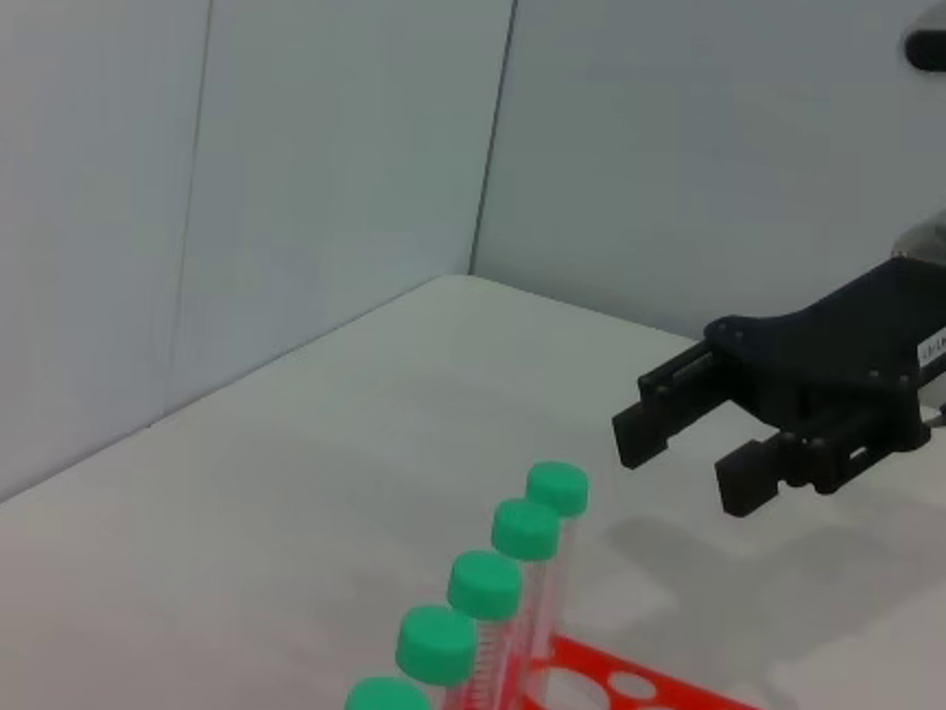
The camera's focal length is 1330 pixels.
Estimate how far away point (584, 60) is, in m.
1.00
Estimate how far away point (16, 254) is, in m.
0.58
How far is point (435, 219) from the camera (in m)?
0.98
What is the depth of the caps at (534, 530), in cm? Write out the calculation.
Actual span: about 2.1 cm
Edge pixels: (492, 524), (559, 535)
Span in the image = sqrt((559 - 492)^2 + (535 - 524)^2) = 68 px
Depth = focal length * actual span / span in the image = 1330 * 2.1 / 68 = 41.1 cm
